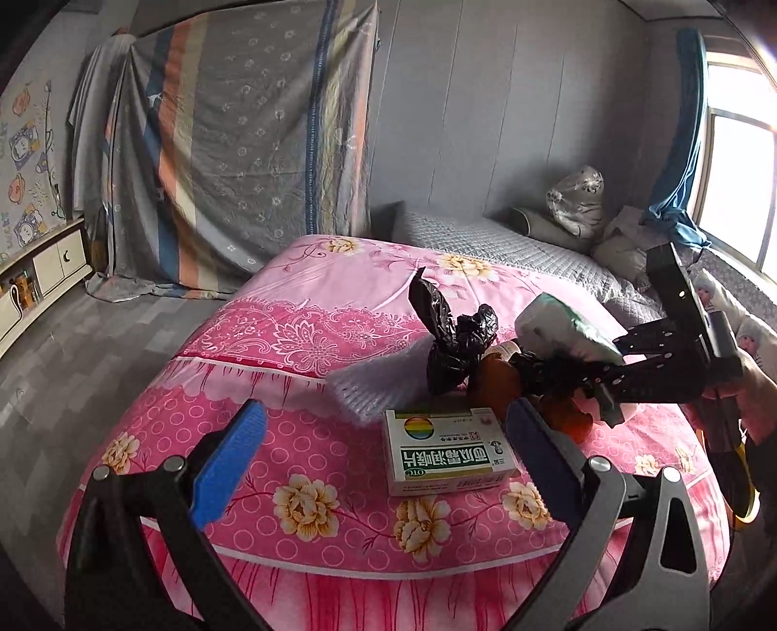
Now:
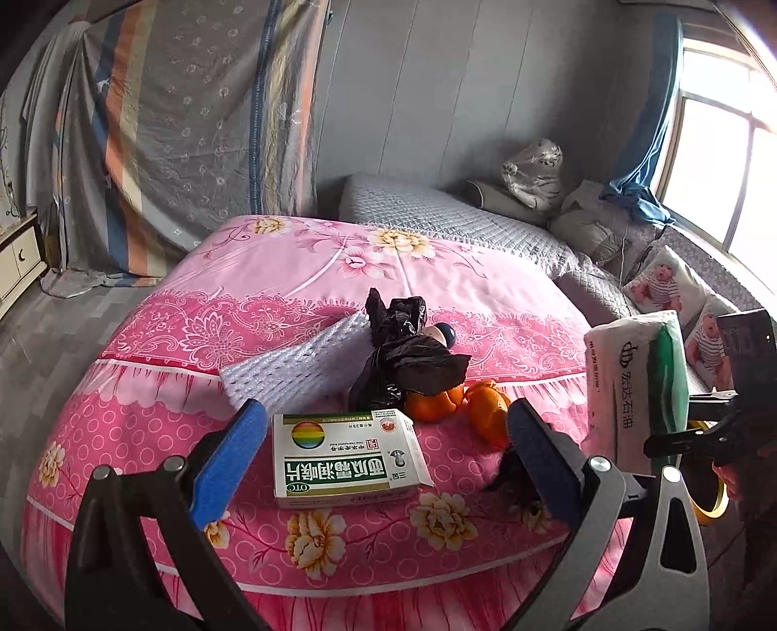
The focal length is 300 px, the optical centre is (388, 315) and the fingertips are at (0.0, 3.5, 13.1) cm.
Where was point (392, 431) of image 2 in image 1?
[489, 425]
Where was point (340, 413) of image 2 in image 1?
[443, 410]
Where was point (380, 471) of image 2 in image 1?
[483, 457]
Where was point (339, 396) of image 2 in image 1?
[438, 397]
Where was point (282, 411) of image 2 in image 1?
[390, 407]
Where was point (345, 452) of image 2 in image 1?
[453, 442]
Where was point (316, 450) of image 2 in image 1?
[428, 440]
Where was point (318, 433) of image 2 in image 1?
[428, 426]
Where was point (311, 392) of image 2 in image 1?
[412, 393]
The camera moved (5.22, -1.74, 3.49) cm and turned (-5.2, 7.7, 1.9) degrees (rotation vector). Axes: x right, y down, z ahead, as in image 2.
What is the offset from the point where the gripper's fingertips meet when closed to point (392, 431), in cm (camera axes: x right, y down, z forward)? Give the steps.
Match in image 1: (489, 425)
Lens distortion: too large to triangulate
Depth ≈ 20.7 cm
Right of the camera ≈ 0.3 cm
Down from the camera ≈ 8.5 cm
From the fingertips = (right, down, depth) - fingertips = (0.3, 8.5, 20.7) - (0.0, 3.5, 13.1) = (0.3, 5.0, 7.6) cm
Is that point where the fingertips would close? no
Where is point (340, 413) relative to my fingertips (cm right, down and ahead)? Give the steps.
Match in image 1: (443, 410)
Lens distortion: too large to triangulate
Depth ≈ 21.3 cm
Right of the camera ≈ -3.6 cm
Down from the camera ≈ 7.3 cm
From the fingertips = (right, down, depth) - fingertips = (-3.6, 7.3, 21.3) - (0.0, 3.5, 13.1) = (-3.6, 3.8, 8.2) cm
Is that point where the fingertips would close? no
